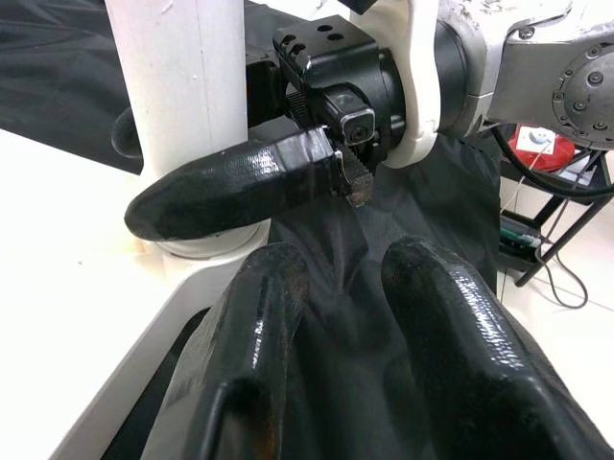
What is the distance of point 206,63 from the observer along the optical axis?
0.105 meters

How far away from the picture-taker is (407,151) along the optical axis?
0.144 metres

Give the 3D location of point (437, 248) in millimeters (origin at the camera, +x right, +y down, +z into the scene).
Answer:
(28, 4, 85)

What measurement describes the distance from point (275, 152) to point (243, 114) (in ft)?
0.068

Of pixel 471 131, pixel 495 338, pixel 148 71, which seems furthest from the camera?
pixel 471 131

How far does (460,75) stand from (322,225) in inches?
4.32

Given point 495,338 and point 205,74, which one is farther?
point 205,74

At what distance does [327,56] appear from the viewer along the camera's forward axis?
0.122 m

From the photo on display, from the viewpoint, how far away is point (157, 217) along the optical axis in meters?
0.114

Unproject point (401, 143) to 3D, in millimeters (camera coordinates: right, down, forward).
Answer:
(34, -32, 144)

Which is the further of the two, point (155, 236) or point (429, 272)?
point (155, 236)

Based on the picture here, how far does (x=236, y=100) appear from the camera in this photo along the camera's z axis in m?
0.117

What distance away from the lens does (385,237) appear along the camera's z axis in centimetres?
23.7

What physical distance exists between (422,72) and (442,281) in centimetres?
8.3

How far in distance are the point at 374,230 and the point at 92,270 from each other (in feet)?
0.501

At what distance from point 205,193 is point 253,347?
60mm

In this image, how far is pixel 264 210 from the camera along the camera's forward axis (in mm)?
117

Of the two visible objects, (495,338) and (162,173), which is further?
(162,173)

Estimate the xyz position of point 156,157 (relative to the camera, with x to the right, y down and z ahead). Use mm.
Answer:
(-47, -22, 119)

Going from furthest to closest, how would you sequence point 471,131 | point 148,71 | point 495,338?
point 471,131, point 148,71, point 495,338

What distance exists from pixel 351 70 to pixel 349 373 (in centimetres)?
12.5

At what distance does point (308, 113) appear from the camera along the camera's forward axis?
0.443ft

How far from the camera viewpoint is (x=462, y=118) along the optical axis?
0.159 m
